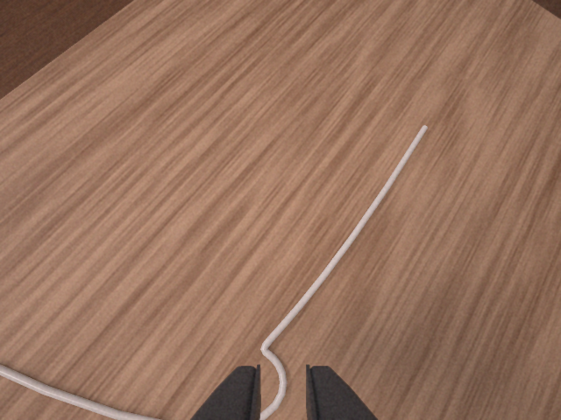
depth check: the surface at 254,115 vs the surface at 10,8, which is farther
the surface at 10,8
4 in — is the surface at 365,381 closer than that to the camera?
no
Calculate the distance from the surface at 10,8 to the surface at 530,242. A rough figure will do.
approx. 63 in
